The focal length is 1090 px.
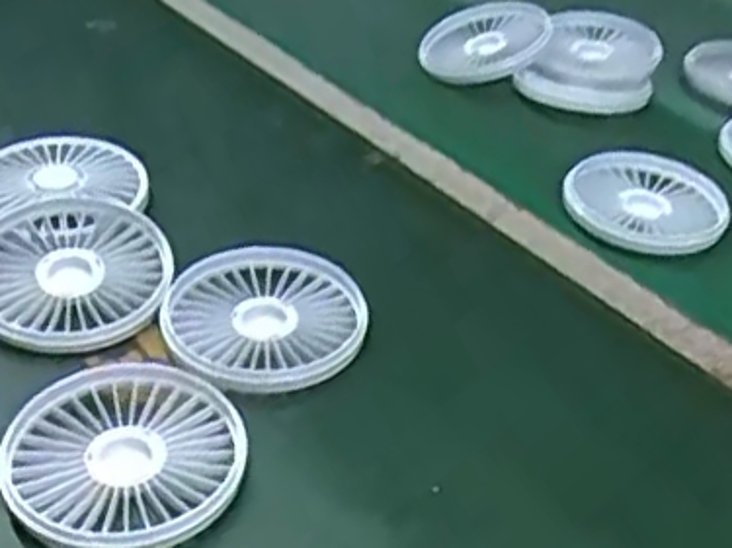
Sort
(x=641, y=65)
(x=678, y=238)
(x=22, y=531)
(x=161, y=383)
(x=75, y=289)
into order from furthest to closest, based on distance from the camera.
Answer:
(x=641, y=65)
(x=678, y=238)
(x=75, y=289)
(x=161, y=383)
(x=22, y=531)

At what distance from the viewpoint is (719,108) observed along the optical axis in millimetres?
748

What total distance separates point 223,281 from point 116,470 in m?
0.123

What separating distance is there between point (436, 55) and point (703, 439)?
1.257ft

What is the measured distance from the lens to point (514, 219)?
581 mm

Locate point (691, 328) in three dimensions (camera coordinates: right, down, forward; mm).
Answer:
(154, 26, 512)

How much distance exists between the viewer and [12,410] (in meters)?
0.421

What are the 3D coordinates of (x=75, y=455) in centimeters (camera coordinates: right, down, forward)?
(-11.0, 6.8, 41.4)

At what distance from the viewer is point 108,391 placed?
442 millimetres

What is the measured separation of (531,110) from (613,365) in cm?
31.8

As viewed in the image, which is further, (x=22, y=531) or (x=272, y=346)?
(x=272, y=346)

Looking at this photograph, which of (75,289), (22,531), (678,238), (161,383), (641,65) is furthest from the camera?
(641,65)

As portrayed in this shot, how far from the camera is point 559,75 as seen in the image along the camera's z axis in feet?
2.356

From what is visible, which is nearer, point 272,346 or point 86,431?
point 86,431

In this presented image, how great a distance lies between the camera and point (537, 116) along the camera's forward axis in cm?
75.3

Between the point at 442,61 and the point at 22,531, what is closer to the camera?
the point at 22,531

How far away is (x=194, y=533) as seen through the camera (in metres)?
0.389

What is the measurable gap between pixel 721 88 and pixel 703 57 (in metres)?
0.033

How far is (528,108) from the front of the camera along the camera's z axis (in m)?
0.751

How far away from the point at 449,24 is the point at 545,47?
0.079m

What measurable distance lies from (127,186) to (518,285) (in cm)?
20.4

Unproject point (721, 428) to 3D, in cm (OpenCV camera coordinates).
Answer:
(14.7, 6.4, 44.9)

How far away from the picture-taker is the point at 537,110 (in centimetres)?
74.9
